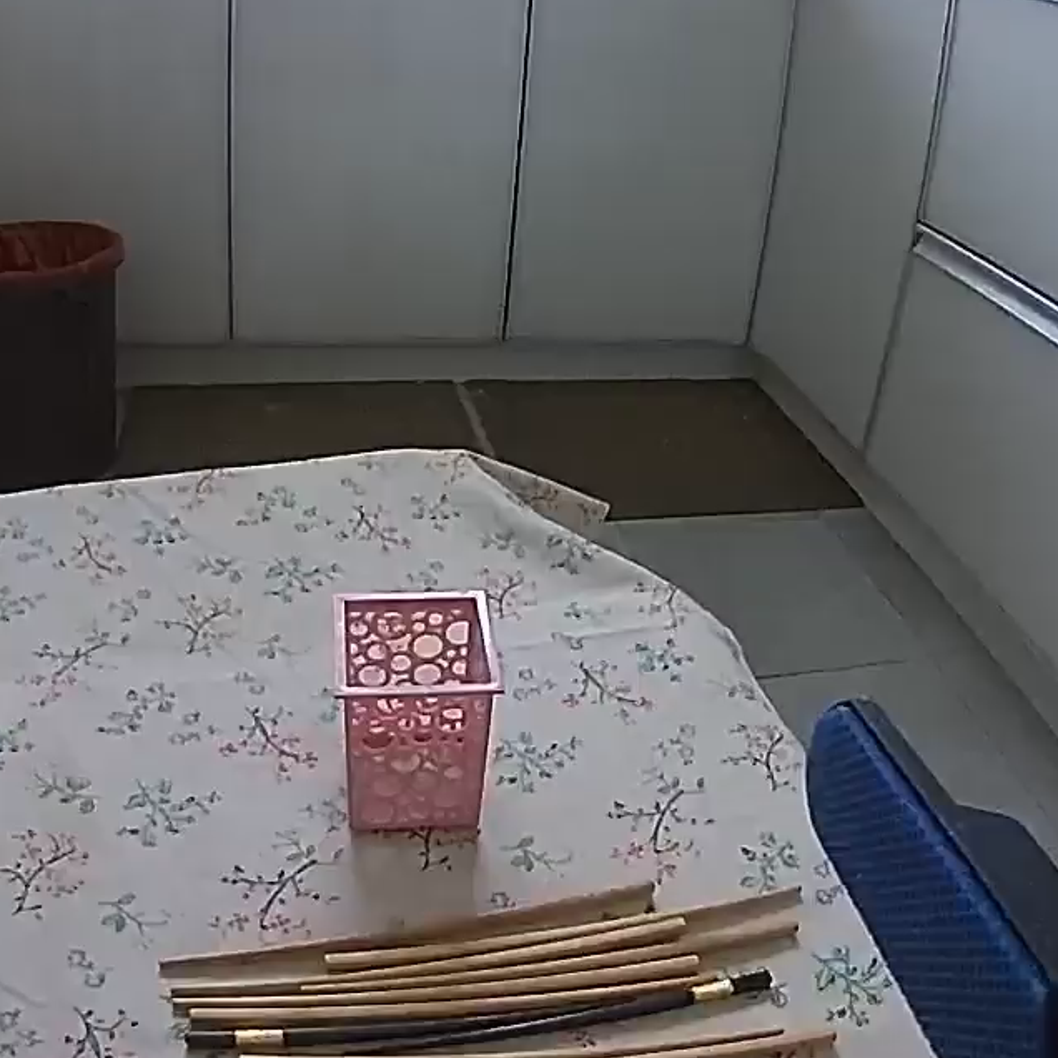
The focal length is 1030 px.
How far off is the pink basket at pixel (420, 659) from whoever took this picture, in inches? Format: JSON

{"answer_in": 20.3}

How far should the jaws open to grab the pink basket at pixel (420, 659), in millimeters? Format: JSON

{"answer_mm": 66}

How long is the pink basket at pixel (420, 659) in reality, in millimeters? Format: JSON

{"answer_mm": 119}

